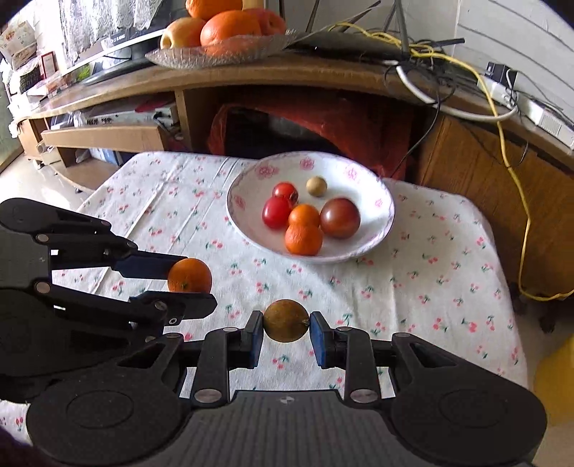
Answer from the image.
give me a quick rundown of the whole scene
A black gripper is holding a round brown item over a table covered with a patterned cloth. A white bowl with red, orange and brown fruit-like items sits on the cloth, and a small orange item is by the black device on the left. Behind it there's a wooden shelf with a dish of larger orange items and some cables.
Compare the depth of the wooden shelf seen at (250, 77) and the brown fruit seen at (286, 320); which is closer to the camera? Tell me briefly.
The brown fruit is in front.
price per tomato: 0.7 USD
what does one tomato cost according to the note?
One tomato costs 0.7 USD.
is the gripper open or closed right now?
closed around a round brown item
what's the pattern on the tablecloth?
small scattered floral print on white
